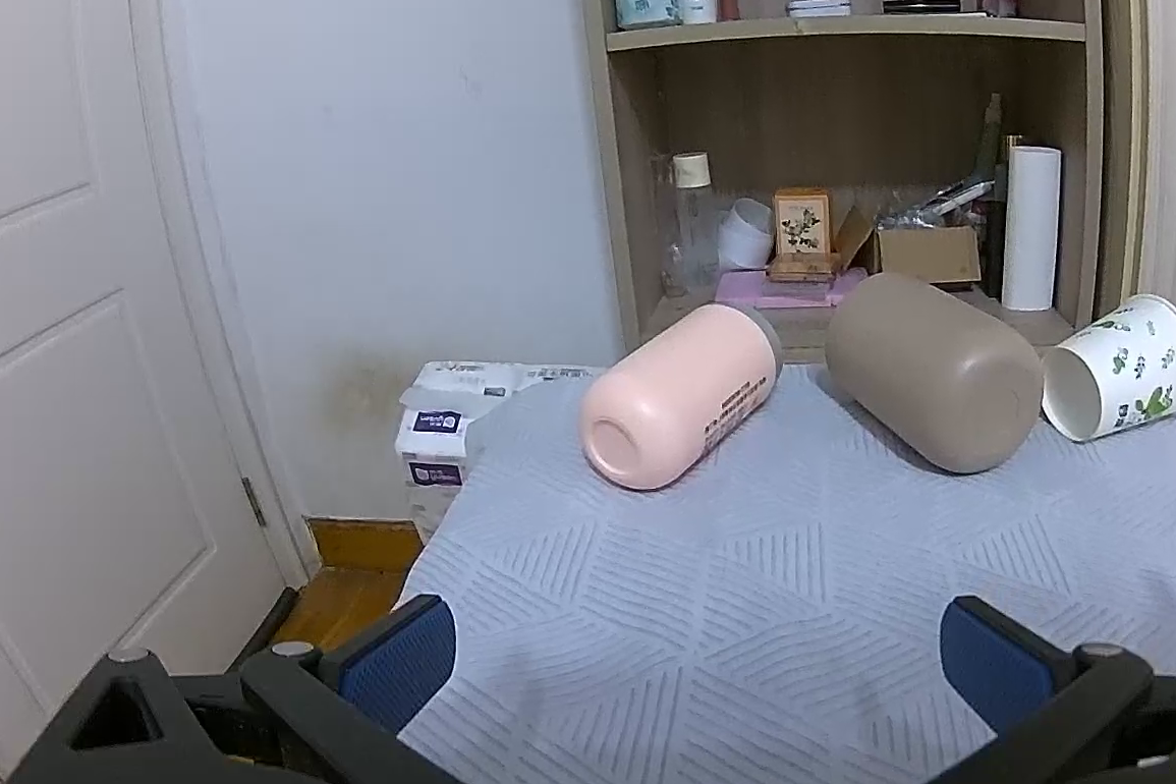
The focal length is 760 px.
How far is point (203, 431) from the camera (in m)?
1.195
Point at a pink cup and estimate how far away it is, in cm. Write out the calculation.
Pixel: (676, 395)
Edge pixels: (639, 346), (719, 442)
Size in the image = √((719 - 639)² + (442 - 346)²) = 125 px
Actual size ≈ 6.1 cm
Distance = focal length · actual size / size in the image = 760 · 6.1 / 125 = 37.1 cm
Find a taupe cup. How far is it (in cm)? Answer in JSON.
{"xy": [931, 385], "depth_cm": 33.6}
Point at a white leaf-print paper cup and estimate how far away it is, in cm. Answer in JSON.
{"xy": [1124, 382], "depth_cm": 34.8}
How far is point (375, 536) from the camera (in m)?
1.463
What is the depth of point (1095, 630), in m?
0.253
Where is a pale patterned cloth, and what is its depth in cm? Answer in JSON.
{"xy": [834, 591], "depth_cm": 29.3}
